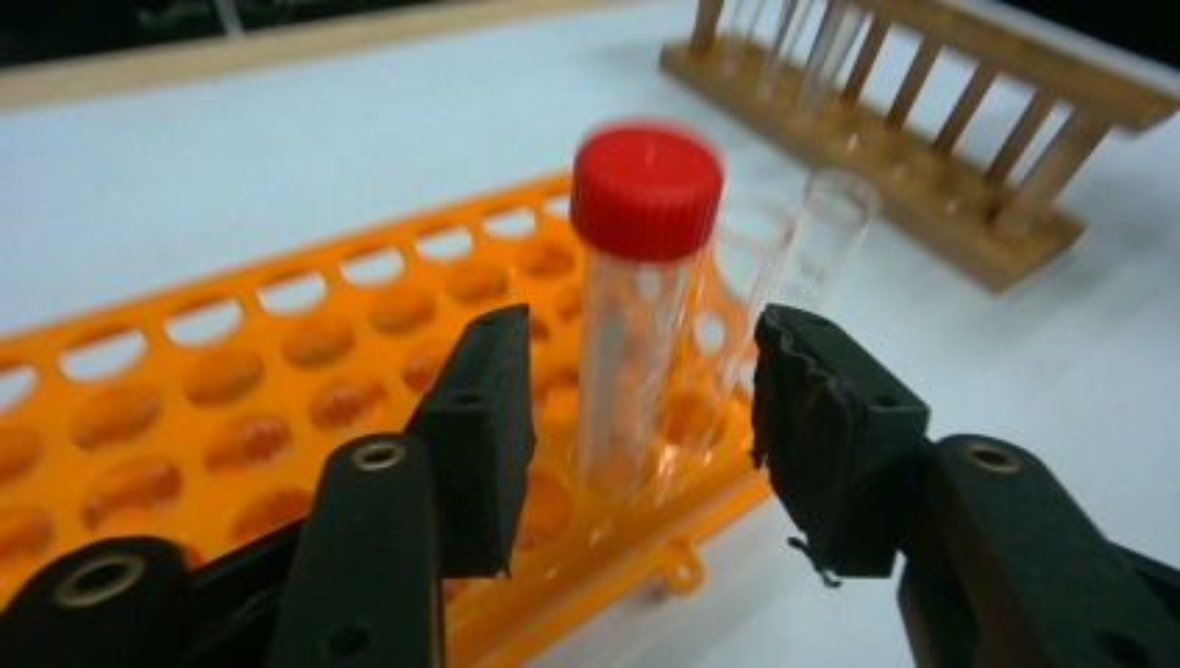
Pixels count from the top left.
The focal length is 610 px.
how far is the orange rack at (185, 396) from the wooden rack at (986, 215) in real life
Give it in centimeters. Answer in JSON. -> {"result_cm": 32.1}
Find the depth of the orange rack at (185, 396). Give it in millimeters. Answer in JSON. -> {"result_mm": 139}
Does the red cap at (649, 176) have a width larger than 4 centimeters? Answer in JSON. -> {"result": false}
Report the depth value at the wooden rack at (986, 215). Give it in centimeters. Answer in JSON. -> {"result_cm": 28.0}
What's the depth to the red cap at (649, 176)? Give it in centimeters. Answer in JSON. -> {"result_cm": 7.6}
